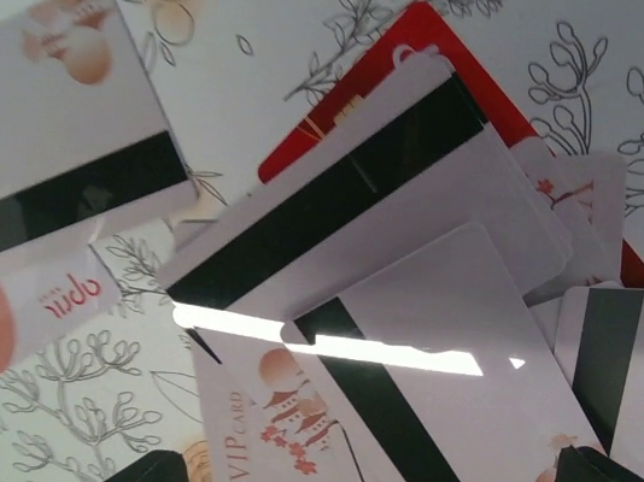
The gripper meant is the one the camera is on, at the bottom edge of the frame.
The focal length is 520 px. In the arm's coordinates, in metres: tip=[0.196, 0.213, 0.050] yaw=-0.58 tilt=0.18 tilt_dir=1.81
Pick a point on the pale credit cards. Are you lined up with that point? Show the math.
Pale credit cards: at (420, 217)
Going straight down, the gripper lands at: (399, 378)
Error right in the picture ≈ 0.005 m
Error up in the picture ≈ 0.042 m
Picture right, in the arm's axes = (cos(yaw), sin(yaw)) = (cos(-0.58), sin(-0.58)) = (0.836, -0.548)
Picture up, in the arm's axes = (-sin(yaw), cos(yaw)) = (0.548, 0.836)
Move = error right × picture right + error up × picture up = 0.005 × (0.836, -0.548) + 0.042 × (0.548, 0.836) = (0.027, 0.032) m
Goal = tip + move = (0.196, 0.213) + (0.027, 0.032) = (0.223, 0.245) m
Length of the move = √(0.027² + 0.032²) = 0.042 m
Lined up (within 0.02 m)? 0.042 ≥ 0.02, so no
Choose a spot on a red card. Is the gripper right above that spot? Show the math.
Red card: at (384, 70)
Going straight down, the gripper lands at: (399, 378)
Error right in the picture ≈ -0.004 m
Error up in the picture ≈ 0.073 m
Picture right, in the arm's axes = (cos(yaw), sin(yaw)) = (cos(-0.58), sin(-0.58)) = (0.836, -0.548)
Picture up, in the arm's axes = (-sin(yaw), cos(yaw)) = (0.548, 0.836)
Move = error right × picture right + error up × picture up = -0.004 × (0.836, -0.548) + 0.073 × (0.548, 0.836) = (0.037, 0.063) m
Goal = tip + move = (0.196, 0.213) + (0.037, 0.063) = (0.233, 0.276) m
Length of the move = √(0.037² + 0.063²) = 0.073 m
Lined up (within 0.02 m)? 0.073 ≥ 0.02, so no
